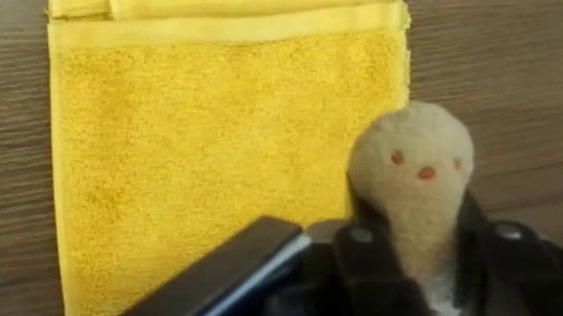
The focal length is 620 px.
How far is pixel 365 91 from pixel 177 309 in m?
0.251

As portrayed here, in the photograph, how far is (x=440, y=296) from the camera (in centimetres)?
14.1

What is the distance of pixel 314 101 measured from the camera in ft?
1.103

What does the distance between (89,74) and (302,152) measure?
0.117 meters

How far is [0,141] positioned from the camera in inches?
12.40

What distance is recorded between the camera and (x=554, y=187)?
1.274 ft

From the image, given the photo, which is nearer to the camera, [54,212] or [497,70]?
[54,212]

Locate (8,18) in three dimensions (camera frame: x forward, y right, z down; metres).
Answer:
(0.309, -0.134, -0.069)

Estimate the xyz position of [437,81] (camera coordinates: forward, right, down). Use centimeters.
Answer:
(36.3, 9.2, -4.5)

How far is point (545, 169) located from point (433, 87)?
0.093 metres

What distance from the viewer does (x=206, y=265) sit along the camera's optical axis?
11.6 cm

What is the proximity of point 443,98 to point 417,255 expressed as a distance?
9.60 inches

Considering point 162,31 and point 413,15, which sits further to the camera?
point 413,15

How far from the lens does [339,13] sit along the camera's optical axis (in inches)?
12.93

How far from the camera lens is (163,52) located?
314 millimetres

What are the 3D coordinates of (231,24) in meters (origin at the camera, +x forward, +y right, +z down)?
(0.316, -0.025, -0.068)

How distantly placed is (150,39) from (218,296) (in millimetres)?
228

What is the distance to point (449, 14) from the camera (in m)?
0.360

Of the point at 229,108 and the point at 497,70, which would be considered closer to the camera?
the point at 229,108

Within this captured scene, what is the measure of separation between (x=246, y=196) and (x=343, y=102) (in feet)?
0.243

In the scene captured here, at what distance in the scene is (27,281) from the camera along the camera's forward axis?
325 mm
